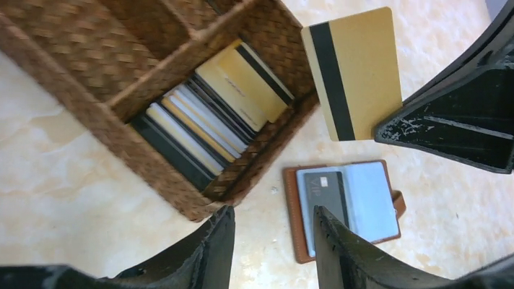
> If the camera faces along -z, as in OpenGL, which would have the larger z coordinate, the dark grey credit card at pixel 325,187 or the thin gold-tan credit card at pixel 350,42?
the thin gold-tan credit card
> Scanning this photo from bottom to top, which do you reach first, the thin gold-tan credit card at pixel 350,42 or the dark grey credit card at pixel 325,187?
the dark grey credit card
